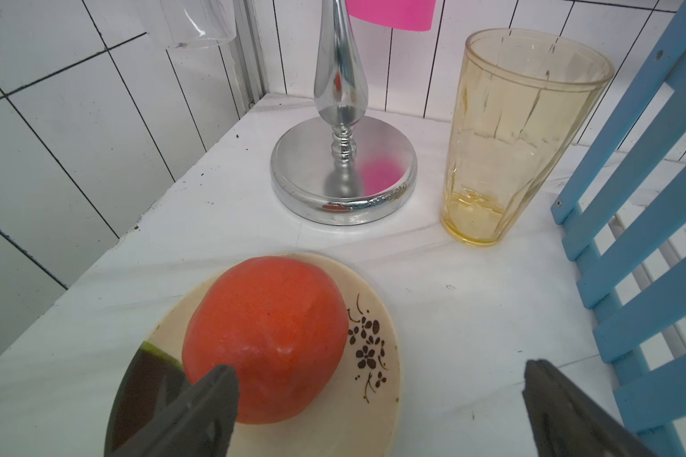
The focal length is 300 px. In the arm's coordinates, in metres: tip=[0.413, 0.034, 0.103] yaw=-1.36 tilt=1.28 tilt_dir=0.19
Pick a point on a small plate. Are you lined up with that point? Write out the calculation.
Small plate: at (339, 433)
Where the gripper would land if lowered straight down: (355, 435)
Error right in the picture ≈ -0.008 m
Error up in the picture ≈ 0.001 m
Picture right, in the arm's axes = (cos(yaw), sin(yaw)) = (cos(-1.36), sin(-1.36)) = (0.209, -0.978)
Picture up, in the arm's axes = (-sin(yaw), cos(yaw)) = (0.978, 0.209)
Move = error right · picture right + error up · picture up = -0.008 · (0.209, -0.978) + 0.001 · (0.978, 0.209) = (-0.001, 0.008) m
New position = tip + move = (0.413, 0.034) + (-0.001, 0.008) = (0.412, 0.042) m
Length of the move = √((-0.001)² + 0.008²) = 0.008 m
Lined up (within 0.02 m)? 0.008 < 0.02, so yes
